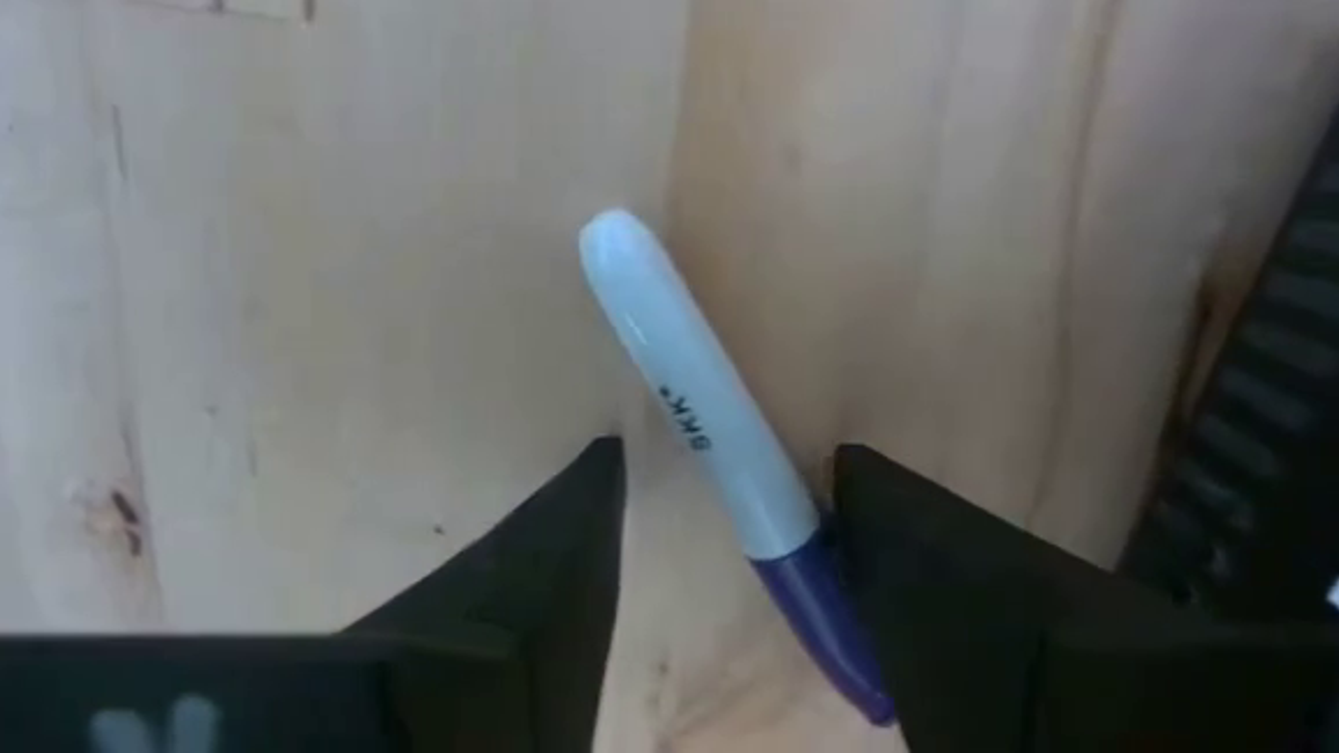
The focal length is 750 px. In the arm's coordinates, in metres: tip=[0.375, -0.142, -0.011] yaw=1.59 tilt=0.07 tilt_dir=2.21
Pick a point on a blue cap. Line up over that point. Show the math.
Blue cap: at (823, 591)
Spot straight below the gripper: (728, 467)
Gap right in the image ~ 0.010 m
Gap up in the image ~ -0.009 m
Image right, in the arm's axes = (cos(yaw), sin(yaw)) = (cos(1.59), sin(1.59)) = (-0.019, 1.000)
Image up, in the arm's axes = (-sin(yaw), cos(yaw)) = (-1.000, -0.019)
Move = gap right * image right + gap up * image up = 0.010 * (-0.019, 1.000) + (-0.009) * (-1.000, -0.019) = (0.009, 0.010) m
Goal = tip + move = (0.375, -0.142) + (0.009, 0.010) = (0.384, -0.132) m
Length of the move = sqrt(0.009**2 + 0.010**2) = 0.013 m
Already lined up (within 0.02 m)? 0.013 < 0.02, so yes
